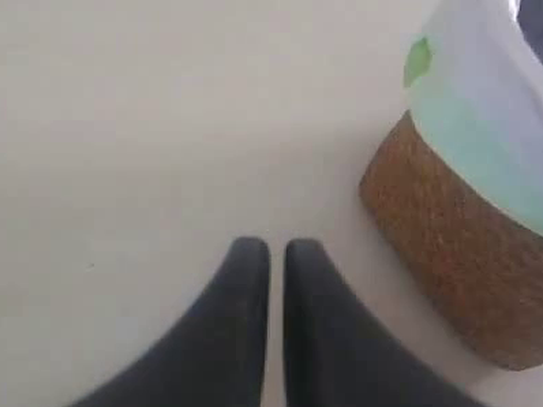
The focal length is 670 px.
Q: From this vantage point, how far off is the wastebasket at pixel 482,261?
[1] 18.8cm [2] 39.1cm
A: 2
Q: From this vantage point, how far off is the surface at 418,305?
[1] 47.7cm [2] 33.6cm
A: 1
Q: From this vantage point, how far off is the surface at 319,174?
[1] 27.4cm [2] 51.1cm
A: 2
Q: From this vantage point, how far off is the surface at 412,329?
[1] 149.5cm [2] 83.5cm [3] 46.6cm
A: 3
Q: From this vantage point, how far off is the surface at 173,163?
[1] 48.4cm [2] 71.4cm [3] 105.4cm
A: 1
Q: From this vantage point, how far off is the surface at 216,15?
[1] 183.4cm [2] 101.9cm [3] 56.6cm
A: 3
